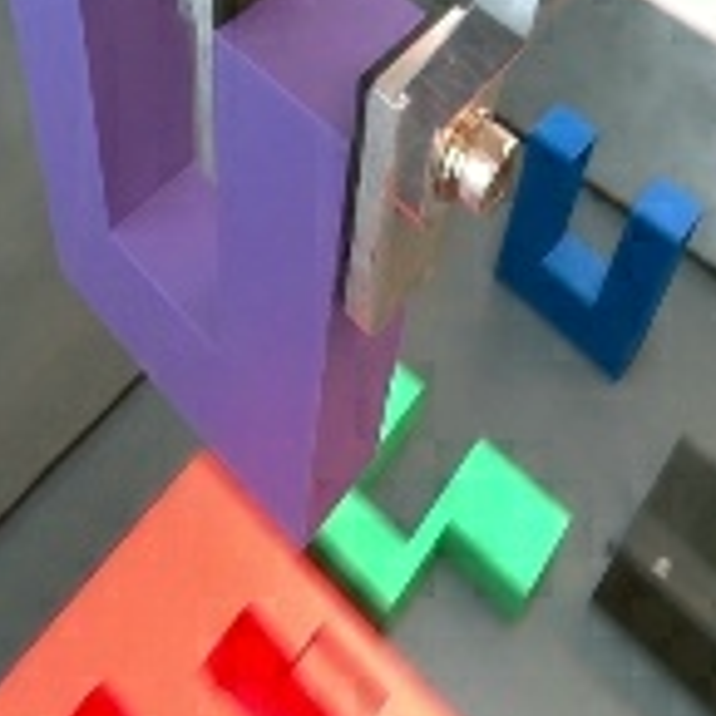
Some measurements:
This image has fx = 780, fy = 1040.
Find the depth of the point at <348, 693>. Around 37.1 centimetres.
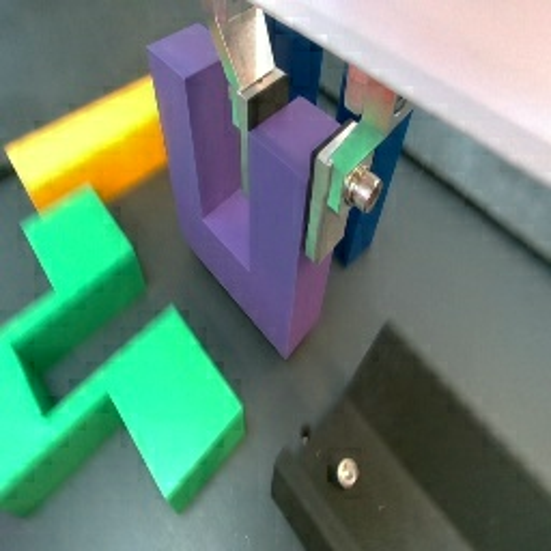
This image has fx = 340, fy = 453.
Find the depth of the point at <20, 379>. Around 16.5 centimetres.
